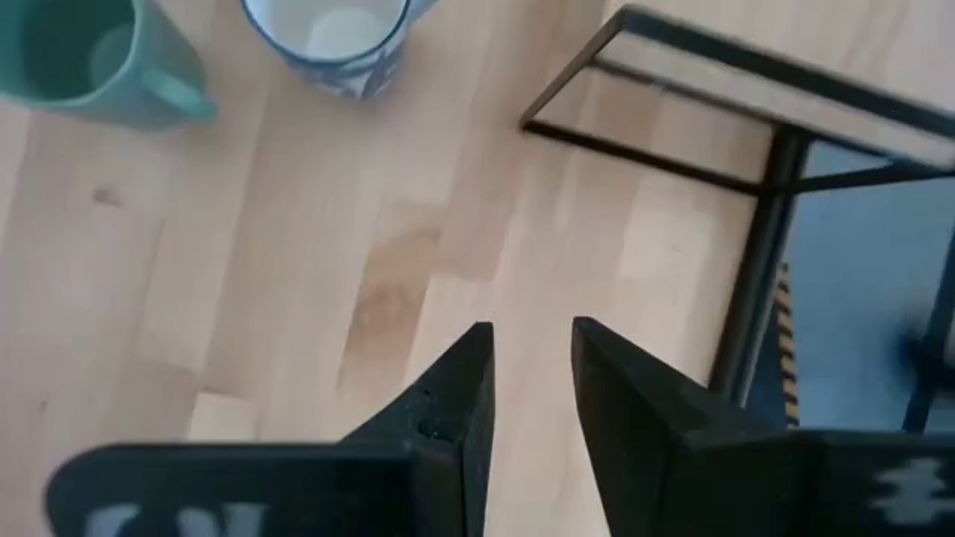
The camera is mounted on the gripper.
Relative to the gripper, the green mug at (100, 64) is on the left.
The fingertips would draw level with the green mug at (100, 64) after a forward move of 0.251 metres.
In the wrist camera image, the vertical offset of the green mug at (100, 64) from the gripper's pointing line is 0.069 metres up.
